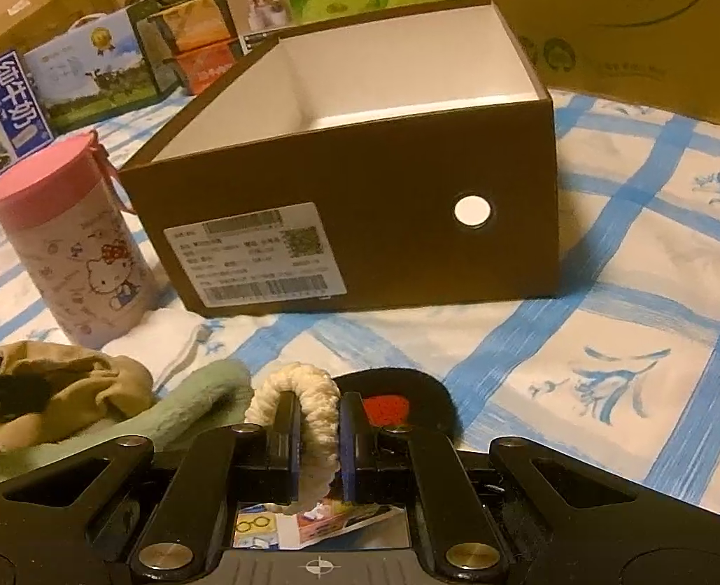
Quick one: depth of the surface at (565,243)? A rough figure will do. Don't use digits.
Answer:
Three hundred twenty-six millimetres.
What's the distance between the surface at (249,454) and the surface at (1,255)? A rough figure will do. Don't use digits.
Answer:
Six hundred fifteen millimetres.
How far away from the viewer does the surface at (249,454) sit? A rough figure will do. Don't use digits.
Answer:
Ninety-one millimetres.
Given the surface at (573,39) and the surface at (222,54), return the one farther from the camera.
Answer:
The surface at (222,54).
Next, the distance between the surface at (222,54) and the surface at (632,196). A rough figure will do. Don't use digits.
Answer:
Seven hundred twenty-nine millimetres.
